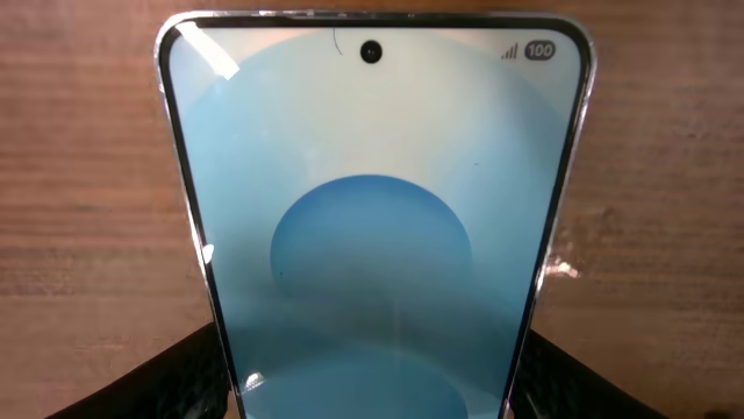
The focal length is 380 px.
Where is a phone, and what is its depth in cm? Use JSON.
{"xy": [376, 127], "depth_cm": 6.7}
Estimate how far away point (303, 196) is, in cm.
7.3
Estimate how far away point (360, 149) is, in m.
0.069
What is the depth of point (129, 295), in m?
0.090
